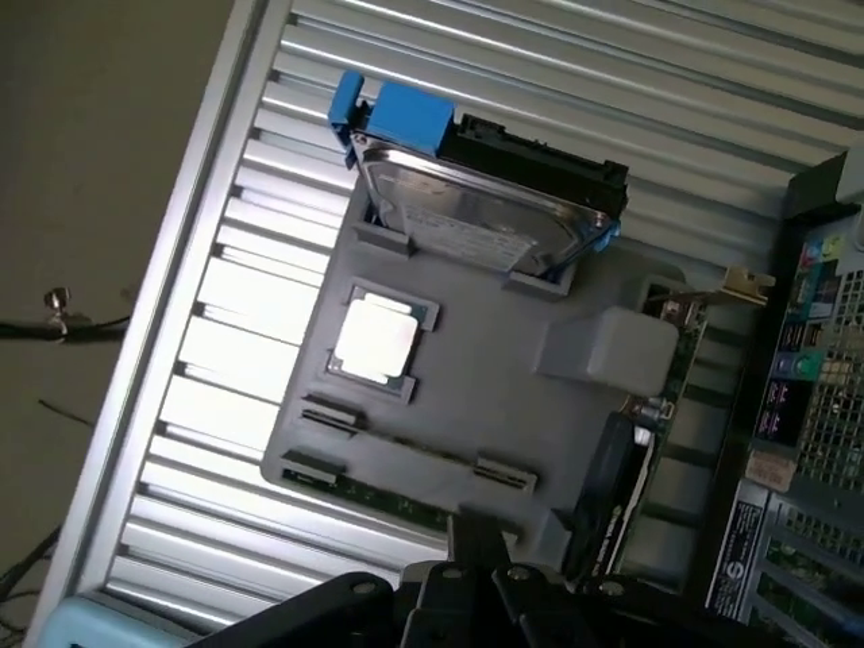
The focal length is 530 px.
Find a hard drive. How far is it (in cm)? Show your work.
Pixel: (490, 199)
Opposite edges: (341, 141), (608, 240)
Span in pixels = √((608 − 341)² + (240 − 141)²) = 285 px
Actual span ≈ 11.0 cm
Distance from the camera = focal length × actual span / span in pixels = 530 × 11.0 / 285 = 20.5 cm
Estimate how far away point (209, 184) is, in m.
0.351
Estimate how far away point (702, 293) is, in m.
0.232
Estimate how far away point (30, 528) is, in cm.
121.1
